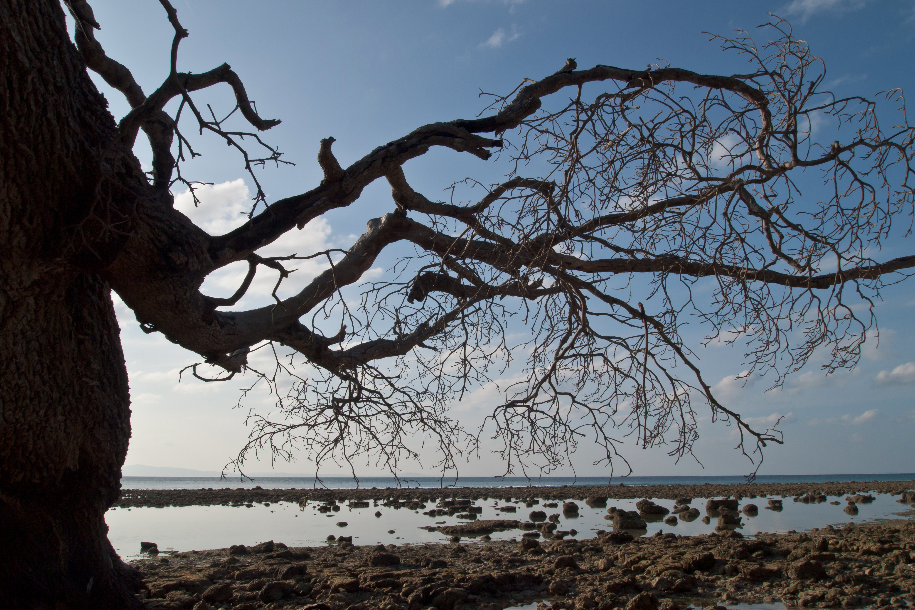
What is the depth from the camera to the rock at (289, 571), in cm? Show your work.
Edges: (276, 576), (306, 566)
Physical size across the view ≈ 32.4 cm
Apparent size = √((306 − 276)² + (576 − 566)²) = 32 px
Focal length ≈ 550 px
Depth = focal length × physical size / apparent size = 550 × 32.4 / 32 = 556.9 cm
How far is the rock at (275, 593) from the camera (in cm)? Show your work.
Edges: (258, 598), (292, 584)
Physical size across the view ≈ 30.9 cm
Apparent size = √((292 − 258)² + (598 − 584)²) = 37 px
Depth = focal length × physical size / apparent size = 550 × 30.9 / 37 = 459.3 cm
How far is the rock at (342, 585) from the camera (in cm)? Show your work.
Edges: (328, 583), (359, 584)
Physical size across the view ≈ 26.6 cm
Apparent size = √((359 − 328)² + (584 − 583)²) = 31 px
Depth = focal length × physical size / apparent size = 550 × 26.6 / 31 = 471.9 cm
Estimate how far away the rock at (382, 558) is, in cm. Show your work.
Edges: (365, 558), (399, 559)
Physical size across the view ≈ 37.9 cm
Apparent size = √((399 − 365)² + (559 − 558)²) = 34 px
Depth = focal length × physical size / apparent size = 550 × 37.9 / 34 = 613.1 cm
